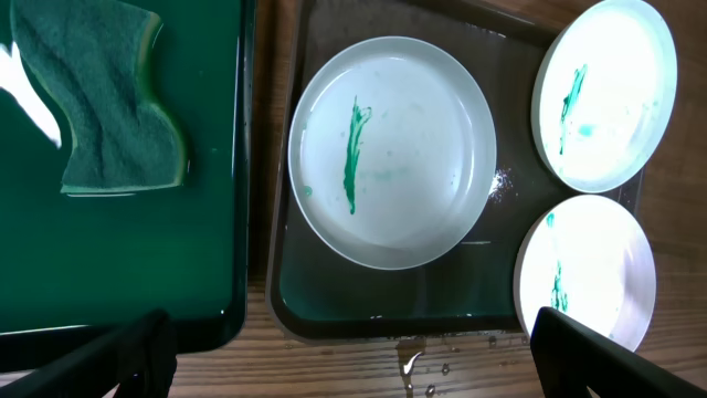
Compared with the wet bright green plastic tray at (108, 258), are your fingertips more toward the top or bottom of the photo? The fingertips are nearer the bottom of the photo than the wet bright green plastic tray at (108, 258).
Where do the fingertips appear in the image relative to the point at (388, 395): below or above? In the image, the fingertips are above the point at (388, 395).
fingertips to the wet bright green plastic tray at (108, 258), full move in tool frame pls Move 0.166m left, 0.069m down and 0.128m forward.
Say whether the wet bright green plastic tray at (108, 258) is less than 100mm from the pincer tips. Nope
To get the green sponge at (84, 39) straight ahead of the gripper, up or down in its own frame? It's up in the gripper's frame.
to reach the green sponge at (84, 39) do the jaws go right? Nope
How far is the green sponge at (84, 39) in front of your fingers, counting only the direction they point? Estimated 0.149m.
